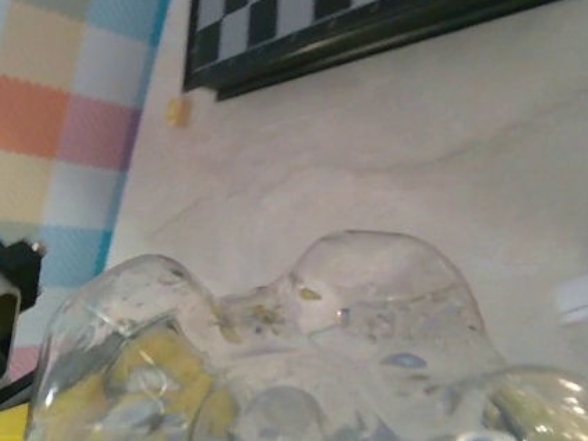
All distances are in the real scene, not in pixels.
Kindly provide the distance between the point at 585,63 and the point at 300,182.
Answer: 22.4 centimeters
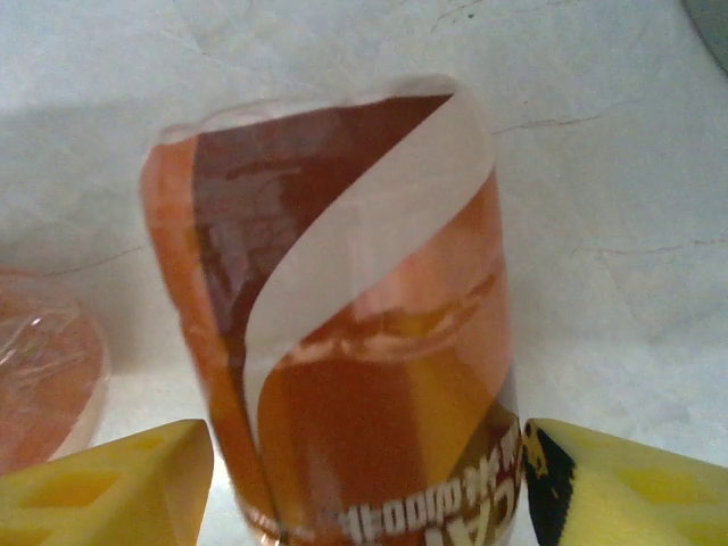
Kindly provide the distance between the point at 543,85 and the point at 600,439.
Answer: 8.0 centimeters
